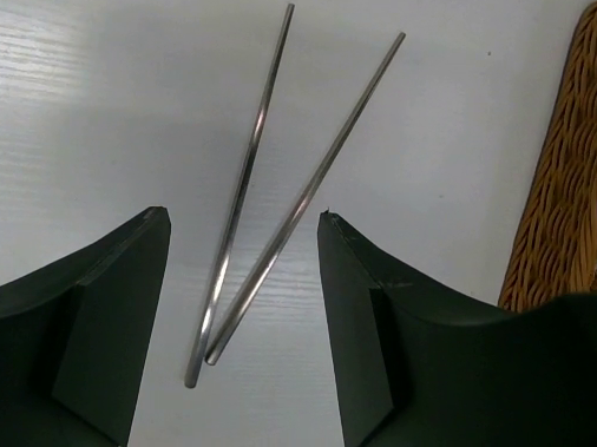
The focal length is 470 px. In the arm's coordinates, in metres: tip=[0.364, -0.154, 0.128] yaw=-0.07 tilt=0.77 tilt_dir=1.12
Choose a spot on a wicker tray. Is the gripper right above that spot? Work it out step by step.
Wicker tray: at (573, 245)
Going straight down, the gripper lands at: (178, 164)
Offset right in the image ≈ 0.241 m
Offset up in the image ≈ -0.056 m
Image right, in the arm's axes = (cos(yaw), sin(yaw)) = (cos(-0.07), sin(-0.07)) = (0.998, -0.070)
Image up, in the arm's axes = (-sin(yaw), cos(yaw)) = (0.070, 0.998)
Move = offset right × image right + offset up × image up = 0.241 × (0.998, -0.070) + (-0.056) × (0.070, 0.998) = (0.237, -0.073) m
Target = tip + move = (0.364, -0.154) + (0.237, -0.073) = (0.601, -0.227) m
Length of the move = √(0.237² + (-0.073)²) = 0.248 m
Lined up (within 0.02 m)? 0.248 ≥ 0.02, so no
